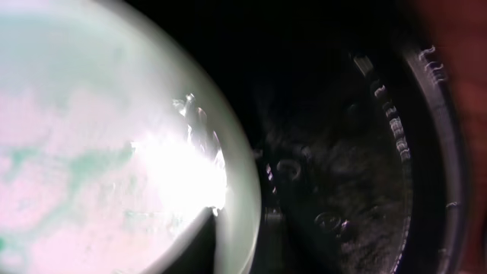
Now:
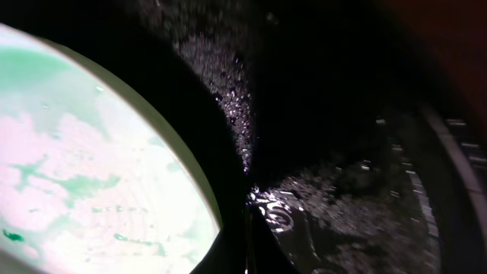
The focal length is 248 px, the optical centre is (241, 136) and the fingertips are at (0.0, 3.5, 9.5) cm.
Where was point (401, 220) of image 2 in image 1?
[383, 152]
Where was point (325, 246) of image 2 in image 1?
[327, 189]
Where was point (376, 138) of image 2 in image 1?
[362, 85]
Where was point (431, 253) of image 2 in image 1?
[405, 178]
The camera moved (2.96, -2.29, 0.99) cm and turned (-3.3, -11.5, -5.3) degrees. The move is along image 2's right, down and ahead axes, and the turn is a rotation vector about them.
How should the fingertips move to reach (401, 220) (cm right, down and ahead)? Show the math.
In image 1: (383, 152)
Lens distortion: small
Without the rotation = (383, 152) rotated by (3.3, 11.5, 5.3) degrees = (456, 157)
Parallax in y = 157 − 220 = -63 px
Pixels from centre = 157 − 136 = 21 px
Depth = (focal length × move down − pixels from centre × move ahead) / parallax = (248 × (-2.29) − 21 × 0.99) / (-63) = (-567.92 − 20.79) / (-63) = -588.71 / (-63) = 9.3 cm
Right of the camera = (x − centre x) × depth / focal length = (401 − 241) × 9.3 / 248 = 6.0 cm
Down from the camera = (y − centre y) × depth / focal length = (220 − 136) × 9.3 / 248 = 3.2 cm
Offset = (right, down, depth) − fingertips = (6.0, 3.2, 9.3) − (0.0, 3.5, 9.5) = (6.0, -0.3, -0.2) cm
Between the fingers? no
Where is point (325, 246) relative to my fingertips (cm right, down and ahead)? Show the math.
In image 1: (327, 189)
Lens distortion: small
Without the rotation = (327, 189) rotated by (3.3, 11.5, 5.3) degrees = (381, 189)
Parallax in y = 189 − 246 = -57 px
Pixels from centre = 189 − 136 = 53 px
Depth = (focal length × move down − pixels from centre × move ahead) / parallax = (248 × (-2.29) − 53 × 0.99) / (-57) = (-567.92 − 52.47) / (-57) = -620.39 / (-57) = 10.9 cm
Right of the camera = (x − centre x) × depth / focal length = (325 − 241) × 10.9 / 248 = 3.7 cm
Down from the camera = (y − centre y) × depth / focal length = (246 − 136) × 10.9 / 248 = 4.8 cm
Offset = (right, down, depth) − fingertips = (3.7, 4.8, 10.9) − (0.0, 3.5, 9.5) = (3.7, 1.3, 1.4) cm
Between the fingers? no
